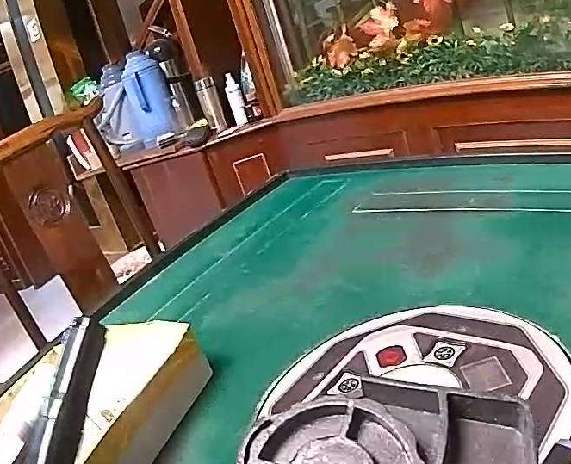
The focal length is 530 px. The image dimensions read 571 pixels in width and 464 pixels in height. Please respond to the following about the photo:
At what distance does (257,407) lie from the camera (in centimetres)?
32.7

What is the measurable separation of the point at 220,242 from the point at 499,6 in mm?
966

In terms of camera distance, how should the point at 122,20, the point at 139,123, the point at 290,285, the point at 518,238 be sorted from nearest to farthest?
1. the point at 518,238
2. the point at 290,285
3. the point at 139,123
4. the point at 122,20

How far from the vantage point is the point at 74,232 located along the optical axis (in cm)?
118.6

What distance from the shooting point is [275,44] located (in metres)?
1.560

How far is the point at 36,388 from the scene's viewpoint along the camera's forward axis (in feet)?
1.301

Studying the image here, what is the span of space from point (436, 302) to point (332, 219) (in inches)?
9.26

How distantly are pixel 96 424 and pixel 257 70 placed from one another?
4.542 ft

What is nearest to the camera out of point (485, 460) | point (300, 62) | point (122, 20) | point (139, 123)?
point (485, 460)

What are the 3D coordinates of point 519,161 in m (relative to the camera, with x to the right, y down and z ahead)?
(0.266, -0.090, 0.571)

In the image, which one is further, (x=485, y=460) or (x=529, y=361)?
(x=529, y=361)

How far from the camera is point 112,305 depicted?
57.4 centimetres

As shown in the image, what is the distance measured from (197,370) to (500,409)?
287mm

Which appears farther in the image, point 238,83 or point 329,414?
point 238,83

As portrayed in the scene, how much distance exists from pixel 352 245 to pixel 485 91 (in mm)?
867

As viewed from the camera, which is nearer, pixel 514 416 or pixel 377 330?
pixel 514 416

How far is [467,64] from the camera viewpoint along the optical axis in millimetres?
1237

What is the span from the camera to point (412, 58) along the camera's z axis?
1320 millimetres

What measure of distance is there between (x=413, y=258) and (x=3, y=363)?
2.896 meters

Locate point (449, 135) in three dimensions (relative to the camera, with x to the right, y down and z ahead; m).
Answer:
(0.405, -0.257, 1.298)

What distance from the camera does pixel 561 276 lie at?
0.342 metres

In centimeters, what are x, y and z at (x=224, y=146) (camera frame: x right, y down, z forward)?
(-19.4, -26.7, 163.5)

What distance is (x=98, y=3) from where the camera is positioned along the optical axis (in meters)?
2.153
